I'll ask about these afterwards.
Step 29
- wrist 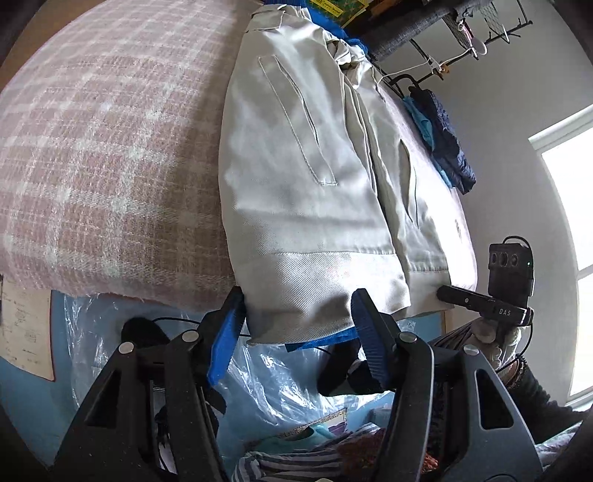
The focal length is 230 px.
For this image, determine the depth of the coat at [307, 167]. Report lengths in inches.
6.2 in.
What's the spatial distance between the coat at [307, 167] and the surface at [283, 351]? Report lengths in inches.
17.2 in.
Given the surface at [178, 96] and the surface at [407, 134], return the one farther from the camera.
The surface at [407, 134].
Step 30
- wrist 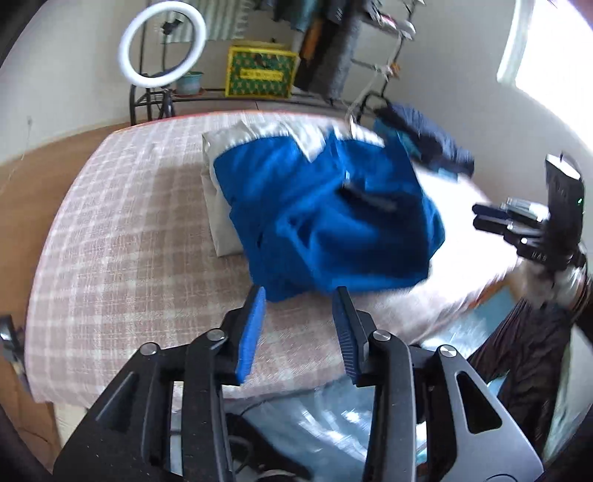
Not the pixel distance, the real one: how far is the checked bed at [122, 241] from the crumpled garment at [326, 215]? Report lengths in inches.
10.6 in.
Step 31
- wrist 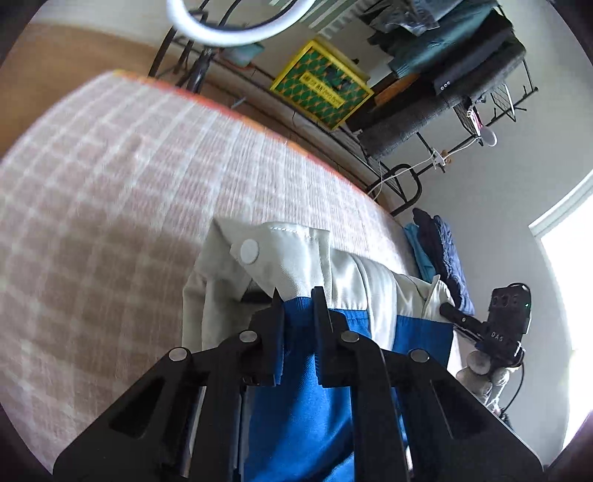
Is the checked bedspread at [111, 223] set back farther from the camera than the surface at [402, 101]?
No.
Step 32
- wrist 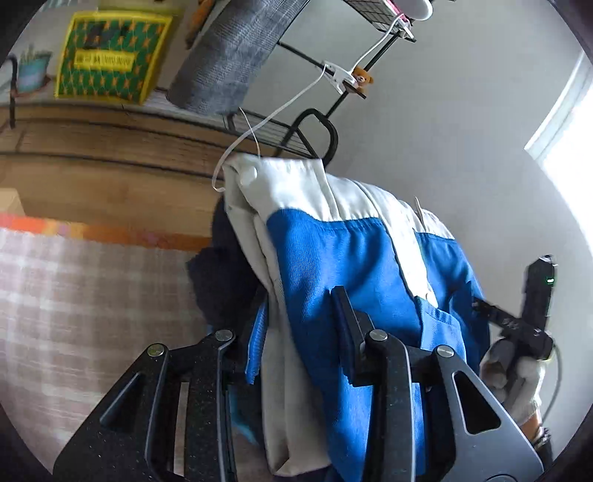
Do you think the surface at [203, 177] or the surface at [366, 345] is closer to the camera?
The surface at [366, 345].
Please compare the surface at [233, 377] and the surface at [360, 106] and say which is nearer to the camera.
The surface at [233, 377].
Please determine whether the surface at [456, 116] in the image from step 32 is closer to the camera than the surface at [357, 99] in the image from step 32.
Yes.
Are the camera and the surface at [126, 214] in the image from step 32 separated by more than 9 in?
Yes.
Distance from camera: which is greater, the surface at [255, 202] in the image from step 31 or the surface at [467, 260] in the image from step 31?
The surface at [467, 260] in the image from step 31.
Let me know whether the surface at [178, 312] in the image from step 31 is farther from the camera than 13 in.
No.
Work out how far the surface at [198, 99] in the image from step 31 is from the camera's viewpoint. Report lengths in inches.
13.6 in.
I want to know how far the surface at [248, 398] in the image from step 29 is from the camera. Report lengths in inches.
14.8 in.
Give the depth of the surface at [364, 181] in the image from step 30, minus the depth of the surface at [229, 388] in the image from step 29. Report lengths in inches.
-4.4 in.
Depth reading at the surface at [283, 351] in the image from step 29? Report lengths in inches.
18.3 in.
